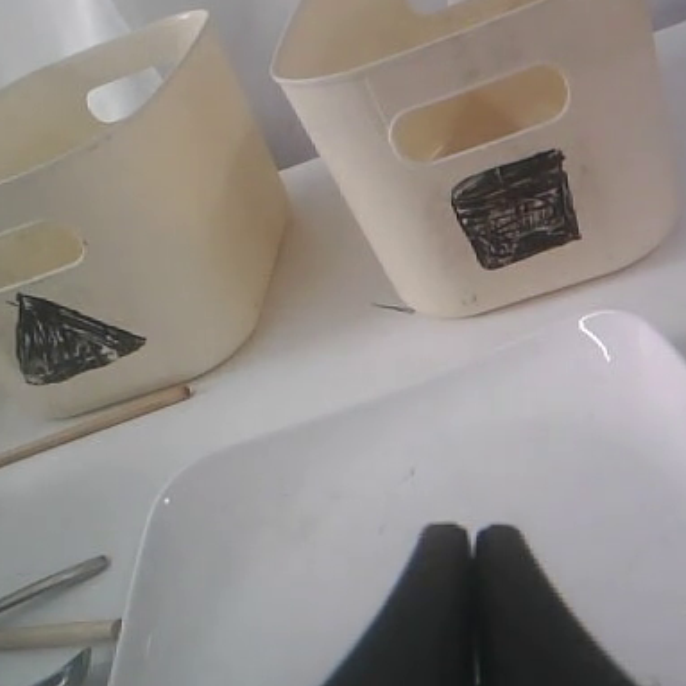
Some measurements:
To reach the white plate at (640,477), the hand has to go right.
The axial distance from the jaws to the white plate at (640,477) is 20.1 centimeters.
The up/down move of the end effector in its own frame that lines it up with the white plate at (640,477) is 9.1 centimeters down.
